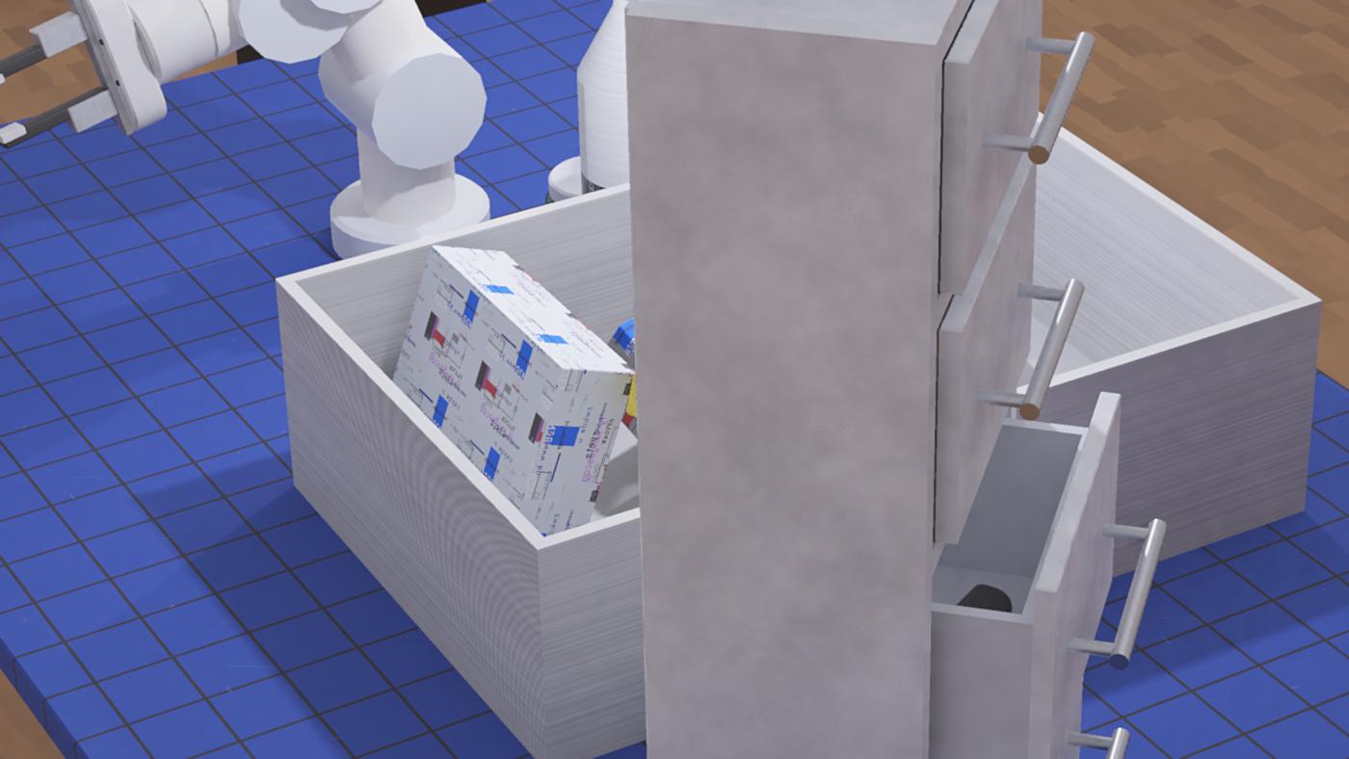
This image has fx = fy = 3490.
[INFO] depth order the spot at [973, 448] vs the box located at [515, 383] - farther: box located at [515, 383]
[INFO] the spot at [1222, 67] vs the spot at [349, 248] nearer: spot at [349, 248]
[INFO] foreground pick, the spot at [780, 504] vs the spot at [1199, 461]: spot at [780, 504]
